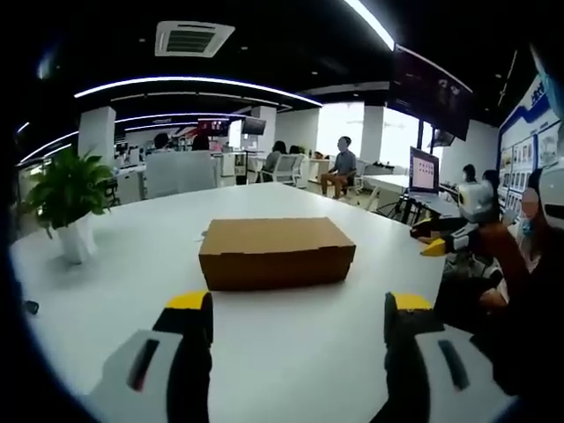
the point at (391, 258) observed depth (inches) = 19
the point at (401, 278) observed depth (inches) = 16
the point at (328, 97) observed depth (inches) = 196
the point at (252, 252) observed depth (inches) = 12
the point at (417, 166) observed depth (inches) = 31
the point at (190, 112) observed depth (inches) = 182
